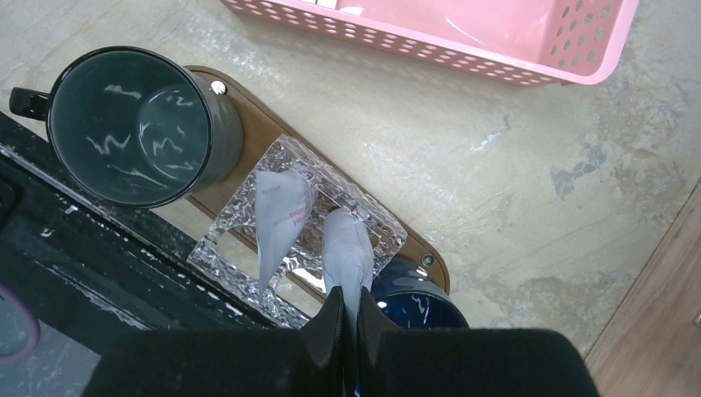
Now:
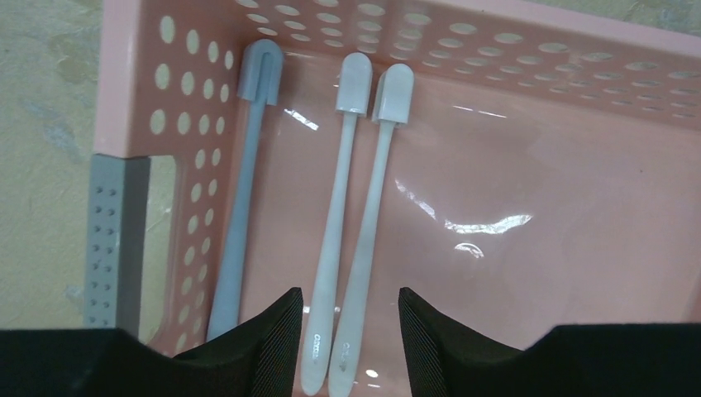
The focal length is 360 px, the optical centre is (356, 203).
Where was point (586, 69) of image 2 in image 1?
out of view
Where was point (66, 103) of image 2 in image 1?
out of view
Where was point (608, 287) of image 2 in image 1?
out of view
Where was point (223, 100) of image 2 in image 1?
out of view
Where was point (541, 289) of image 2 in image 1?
out of view
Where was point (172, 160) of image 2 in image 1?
out of view
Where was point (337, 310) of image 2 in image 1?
out of view
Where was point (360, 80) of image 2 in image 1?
out of view
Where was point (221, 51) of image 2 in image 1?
out of view
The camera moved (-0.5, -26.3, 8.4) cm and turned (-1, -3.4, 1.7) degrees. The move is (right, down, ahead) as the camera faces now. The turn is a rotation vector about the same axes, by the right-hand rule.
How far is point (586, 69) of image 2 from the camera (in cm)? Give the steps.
Same point in image 1: out of view, so can't triangulate
Depth by eye ≈ 12.8 cm
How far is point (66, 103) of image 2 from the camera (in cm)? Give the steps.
Same point in image 1: out of view, so can't triangulate
Depth by eye ≈ 18.6 cm
